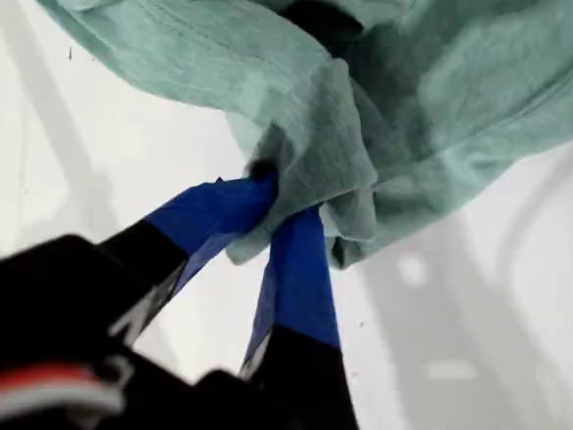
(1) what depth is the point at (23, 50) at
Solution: about 30.5 centimetres
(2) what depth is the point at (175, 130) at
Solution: about 26.3 centimetres
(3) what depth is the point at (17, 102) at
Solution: about 32.4 centimetres
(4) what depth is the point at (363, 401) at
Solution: about 25.3 centimetres
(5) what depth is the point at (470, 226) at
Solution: about 19.9 centimetres
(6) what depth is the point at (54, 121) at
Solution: about 31.1 centimetres
